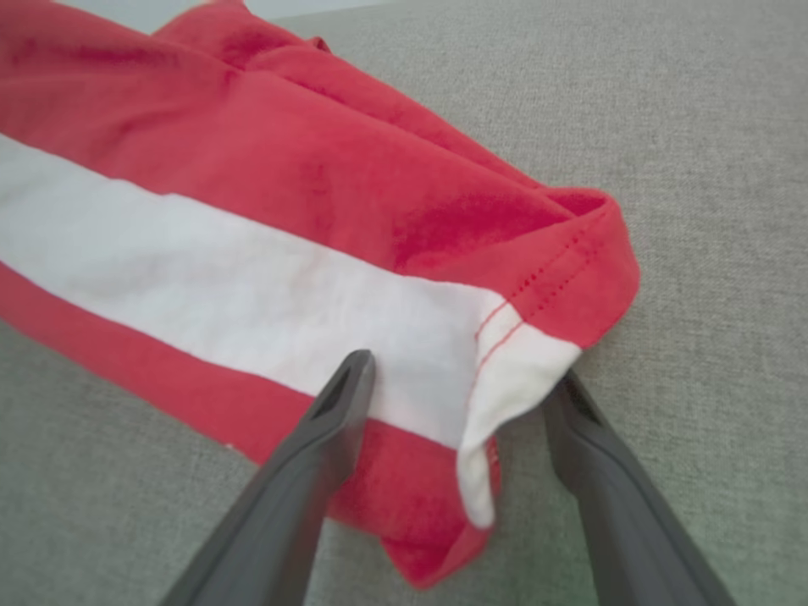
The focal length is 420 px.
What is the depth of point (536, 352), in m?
0.072
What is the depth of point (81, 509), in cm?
11.1
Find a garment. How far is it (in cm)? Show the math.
Position in the image: (214, 214)
Endpoints: (138, 394), (340, 59)
Size in the image = √((340 − 138)² + (394 − 59)²) = 391 px
True size ≈ 10.4 cm
Depth = focal length × true size ÷ size in the image = 420 × 10.4 ÷ 391 = 11.2 cm
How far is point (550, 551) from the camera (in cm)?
8.8
